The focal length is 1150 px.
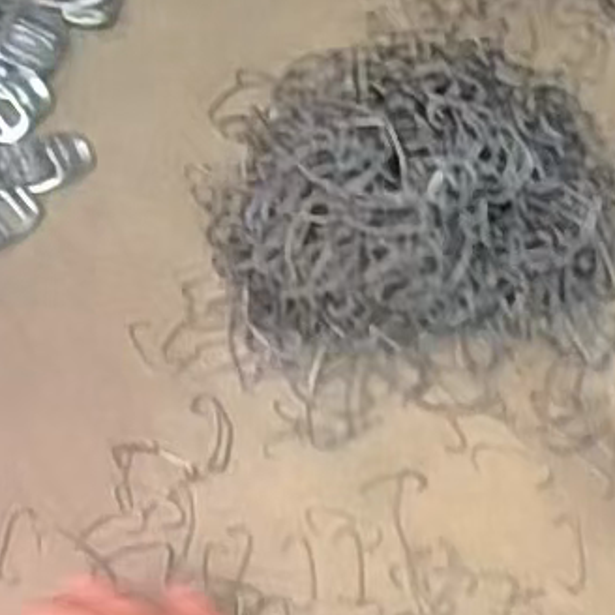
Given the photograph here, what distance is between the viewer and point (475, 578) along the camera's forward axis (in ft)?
1.615

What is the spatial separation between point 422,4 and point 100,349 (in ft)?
0.867

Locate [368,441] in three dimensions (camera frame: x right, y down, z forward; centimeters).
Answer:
(2.7, 6.0, 51.8)

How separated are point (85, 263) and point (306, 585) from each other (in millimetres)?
187

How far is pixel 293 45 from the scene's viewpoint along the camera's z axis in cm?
61.8

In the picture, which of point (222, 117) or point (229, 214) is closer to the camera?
point (229, 214)

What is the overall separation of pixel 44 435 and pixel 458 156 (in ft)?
0.712

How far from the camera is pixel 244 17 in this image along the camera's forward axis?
0.627 metres

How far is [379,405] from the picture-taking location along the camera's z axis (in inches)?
20.71

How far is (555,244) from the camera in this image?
0.524 meters

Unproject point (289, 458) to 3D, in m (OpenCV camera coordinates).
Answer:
(-0.008, 0.067, 0.512)

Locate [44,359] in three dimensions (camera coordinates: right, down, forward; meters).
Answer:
(-0.121, 0.024, 0.524)

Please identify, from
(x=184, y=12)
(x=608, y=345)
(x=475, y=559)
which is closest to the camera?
(x=475, y=559)

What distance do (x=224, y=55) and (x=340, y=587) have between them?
0.941 ft

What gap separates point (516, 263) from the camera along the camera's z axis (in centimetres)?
51.9

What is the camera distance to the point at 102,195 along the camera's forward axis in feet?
1.877

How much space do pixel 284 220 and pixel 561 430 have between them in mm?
157

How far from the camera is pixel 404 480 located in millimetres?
511

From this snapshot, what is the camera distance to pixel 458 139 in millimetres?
499

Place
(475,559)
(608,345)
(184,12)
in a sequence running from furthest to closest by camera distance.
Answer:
(184,12) → (608,345) → (475,559)

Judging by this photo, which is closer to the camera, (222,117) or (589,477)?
(589,477)

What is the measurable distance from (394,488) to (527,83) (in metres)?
0.186
